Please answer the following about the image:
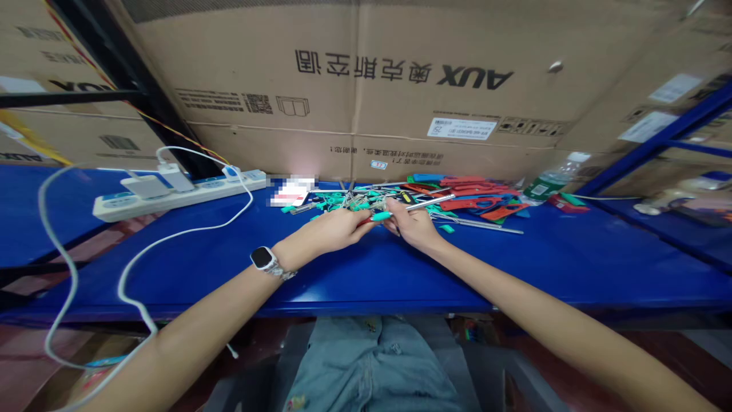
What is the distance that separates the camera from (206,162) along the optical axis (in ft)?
1.593

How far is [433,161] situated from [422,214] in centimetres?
28.2

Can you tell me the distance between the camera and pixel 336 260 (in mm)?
301

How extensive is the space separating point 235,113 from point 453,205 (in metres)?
0.541

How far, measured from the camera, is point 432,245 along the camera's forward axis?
10.53 inches

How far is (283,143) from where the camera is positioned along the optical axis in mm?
431

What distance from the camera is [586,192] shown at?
58.1 cm

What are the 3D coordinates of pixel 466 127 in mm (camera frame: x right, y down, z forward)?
(209, -230, 407)

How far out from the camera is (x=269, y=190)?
19.12 inches

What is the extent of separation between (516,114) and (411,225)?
0.402 m

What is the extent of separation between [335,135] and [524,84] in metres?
0.395

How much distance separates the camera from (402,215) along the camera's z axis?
0.268 meters

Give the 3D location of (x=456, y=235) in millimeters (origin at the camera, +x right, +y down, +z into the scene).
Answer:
(178, 83, 389)

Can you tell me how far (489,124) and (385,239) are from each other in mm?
399

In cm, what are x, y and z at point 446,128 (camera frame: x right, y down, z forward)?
(16.6, -22.7, 40.9)

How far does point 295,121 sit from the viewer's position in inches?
15.33

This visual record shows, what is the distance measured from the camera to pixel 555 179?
18.14 inches
